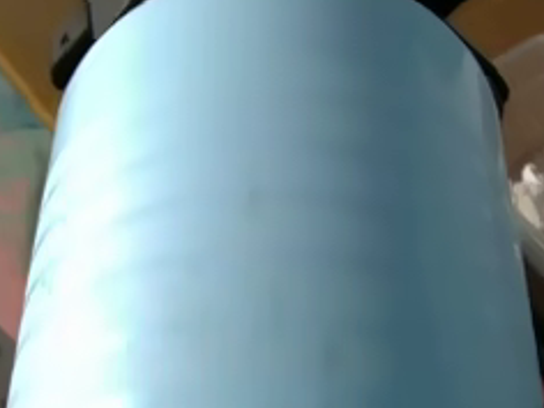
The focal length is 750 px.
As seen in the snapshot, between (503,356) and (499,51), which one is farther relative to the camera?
(499,51)

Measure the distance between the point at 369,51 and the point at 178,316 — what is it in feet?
0.123

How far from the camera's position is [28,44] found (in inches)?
36.92

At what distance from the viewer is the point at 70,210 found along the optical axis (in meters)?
0.086

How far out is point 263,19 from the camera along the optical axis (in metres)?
0.087

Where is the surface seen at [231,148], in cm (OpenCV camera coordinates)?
(-0.4, -0.6, 7.8)

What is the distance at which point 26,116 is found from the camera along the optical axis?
1.014 meters

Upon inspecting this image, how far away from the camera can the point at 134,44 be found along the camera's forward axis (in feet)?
0.306

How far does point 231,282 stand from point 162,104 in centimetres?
2.5

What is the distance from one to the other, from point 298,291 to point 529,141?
25.94 inches

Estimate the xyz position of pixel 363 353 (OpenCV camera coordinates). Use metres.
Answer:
(0.008, 0.013, 0.066)

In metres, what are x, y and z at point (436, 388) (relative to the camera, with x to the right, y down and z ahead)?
(0.015, 0.017, 0.066)

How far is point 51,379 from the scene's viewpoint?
0.242ft

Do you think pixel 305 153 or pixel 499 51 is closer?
pixel 305 153

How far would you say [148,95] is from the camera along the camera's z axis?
8.6 centimetres

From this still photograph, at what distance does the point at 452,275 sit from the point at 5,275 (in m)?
1.121

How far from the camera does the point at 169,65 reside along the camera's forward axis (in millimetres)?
87

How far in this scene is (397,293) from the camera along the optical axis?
0.229 feet

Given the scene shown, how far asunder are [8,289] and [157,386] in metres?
1.129

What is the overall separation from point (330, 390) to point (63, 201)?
4.3 cm
